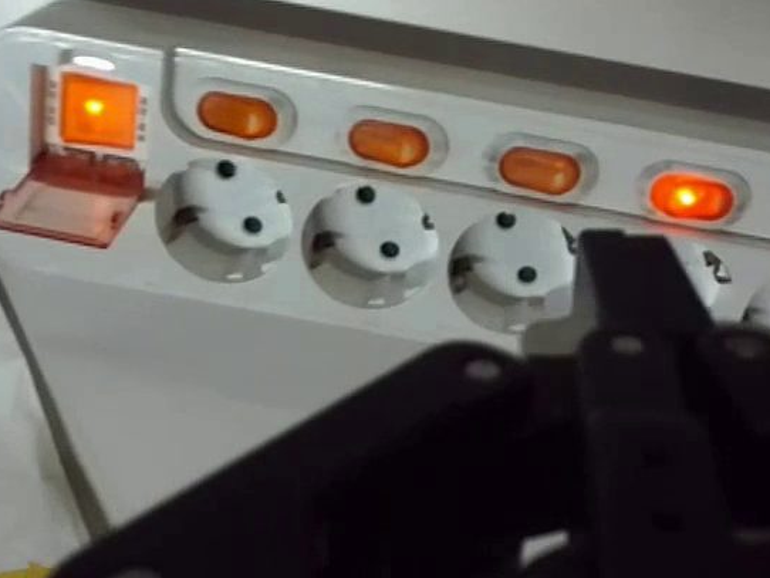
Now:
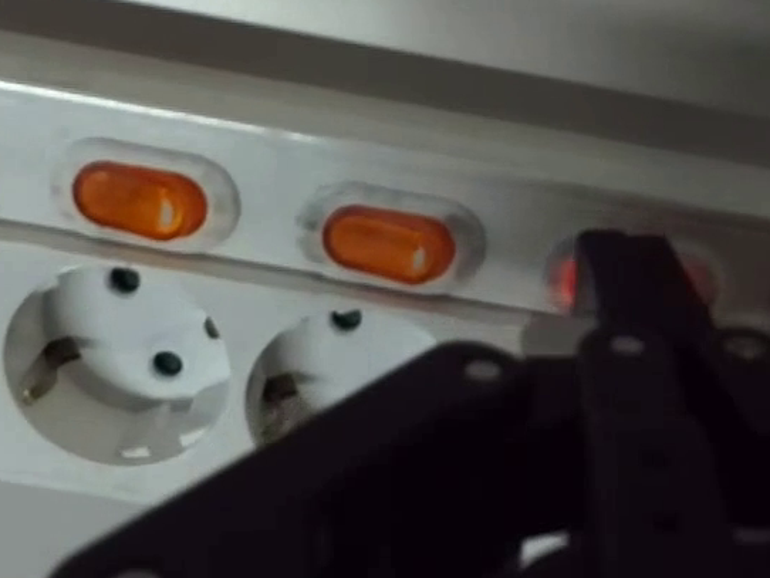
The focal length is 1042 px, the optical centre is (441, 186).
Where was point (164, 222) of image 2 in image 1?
[403, 156]
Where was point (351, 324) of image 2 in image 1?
[509, 224]
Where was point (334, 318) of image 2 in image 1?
[498, 220]
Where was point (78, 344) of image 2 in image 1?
[334, 236]
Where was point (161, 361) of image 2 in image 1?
[385, 247]
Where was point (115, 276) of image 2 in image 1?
[359, 192]
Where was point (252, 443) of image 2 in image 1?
[451, 296]
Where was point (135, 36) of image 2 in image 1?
[371, 38]
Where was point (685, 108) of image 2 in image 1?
[731, 85]
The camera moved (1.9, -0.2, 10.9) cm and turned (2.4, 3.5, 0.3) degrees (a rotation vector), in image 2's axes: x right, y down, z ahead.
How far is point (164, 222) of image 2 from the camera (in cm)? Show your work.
In image 1: (403, 156)
Lens distortion: small
With the camera's turn undone = (403, 156) rotated by (-2.4, -3.5, -0.3) degrees = (339, 200)
Parallax in x = 339 - 164 = 175 px
Pixels from centre = 339 - 441 = -102 px
Depth = (focal length * move right - pixels from centre * move ahead) / parallax = (1042 * 1.9 - (-102) * 10.9) / 175 = (1979.8 - (-1111.8)) / 175 = 3091.6 / 175 = 17.7 cm
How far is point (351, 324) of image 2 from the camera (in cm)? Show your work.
In image 1: (509, 224)
Lens distortion: small
With the camera's turn undone = (509, 224) rotated by (-2.4, -3.5, -0.3) degrees = (446, 267)
Parallax in x = 446 - 351 = 95 px
Pixels from centre = 446 - 441 = 5 px
Depth = (focal length * move right - pixels from centre * move ahead) / parallax = (1042 * 1.9 - 5 * 10.9) / 95 = (1979.8 - 54.5) / 95 = 1925.3 / 95 = 20.3 cm
